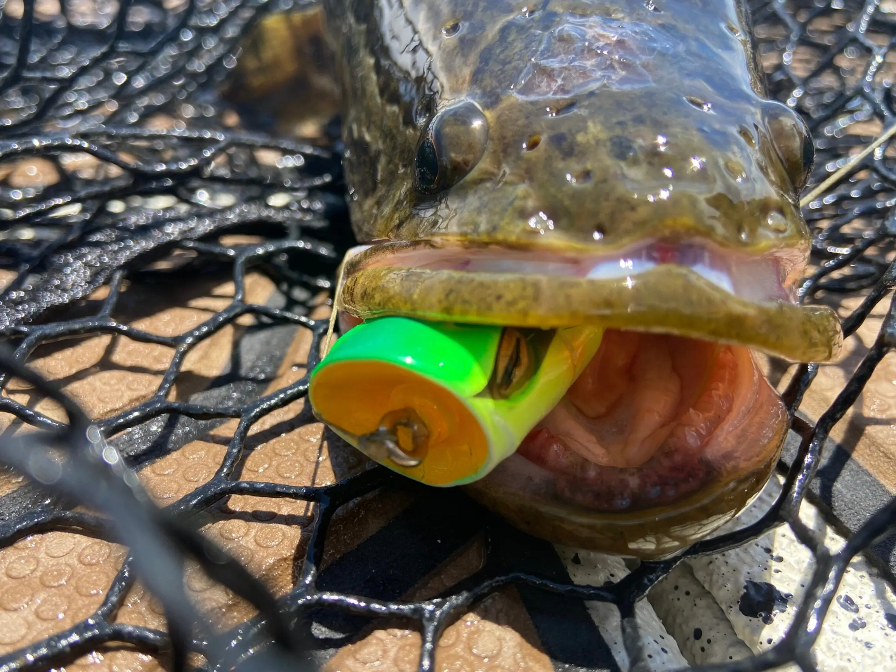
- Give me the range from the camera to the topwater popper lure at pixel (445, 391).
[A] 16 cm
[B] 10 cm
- [B]
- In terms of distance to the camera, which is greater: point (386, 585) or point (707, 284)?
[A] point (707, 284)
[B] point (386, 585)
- [B]
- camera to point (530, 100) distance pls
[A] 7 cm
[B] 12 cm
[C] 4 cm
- [B]
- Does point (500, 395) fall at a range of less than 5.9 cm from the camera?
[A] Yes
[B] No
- [B]
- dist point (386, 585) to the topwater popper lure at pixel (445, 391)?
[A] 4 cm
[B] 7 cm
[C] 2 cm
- [A]
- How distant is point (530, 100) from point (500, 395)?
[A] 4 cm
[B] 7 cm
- [A]
